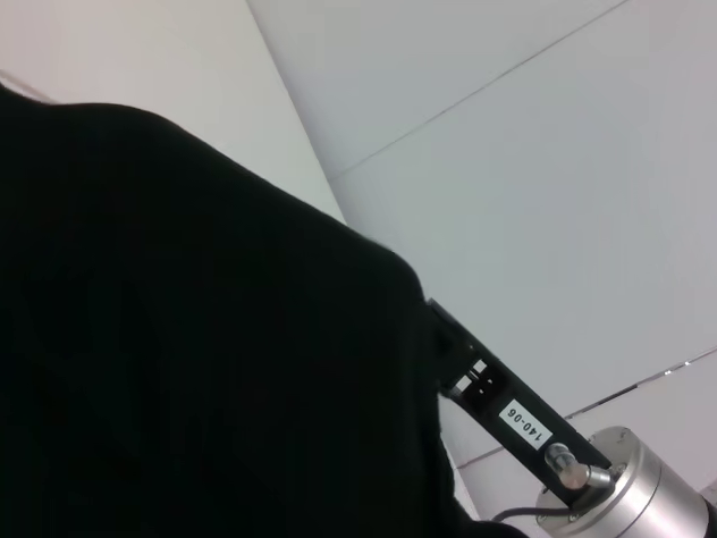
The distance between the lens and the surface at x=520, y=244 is seventy-one centimetres.
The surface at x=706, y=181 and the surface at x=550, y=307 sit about eighteen centimetres from each other.
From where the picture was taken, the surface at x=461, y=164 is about seventy-five centimetres away.
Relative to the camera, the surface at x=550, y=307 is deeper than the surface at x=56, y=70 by thirty-three centimetres.
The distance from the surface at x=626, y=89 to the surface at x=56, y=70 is fifty-four centimetres.
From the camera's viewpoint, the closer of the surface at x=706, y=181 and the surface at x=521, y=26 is the surface at x=706, y=181.
